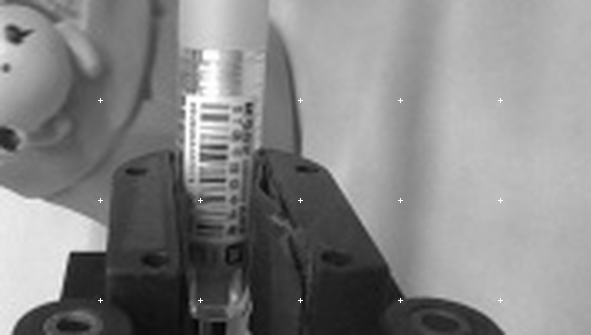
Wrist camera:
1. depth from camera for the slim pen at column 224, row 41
8.6 centimetres.
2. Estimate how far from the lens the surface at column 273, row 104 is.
The camera is 20.7 centimetres from the surface at column 273, row 104.
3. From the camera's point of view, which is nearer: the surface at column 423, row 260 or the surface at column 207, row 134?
The surface at column 207, row 134 is closest.
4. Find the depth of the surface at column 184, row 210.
Roughly 8.8 centimetres.
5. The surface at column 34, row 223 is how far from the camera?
Roughly 30.0 centimetres.
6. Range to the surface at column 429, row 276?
It's roughly 18.1 centimetres from the lens.
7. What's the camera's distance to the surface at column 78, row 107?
I'd estimate 16.1 centimetres.
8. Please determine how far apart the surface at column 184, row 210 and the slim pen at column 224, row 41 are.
Best guess: 2.1 centimetres.
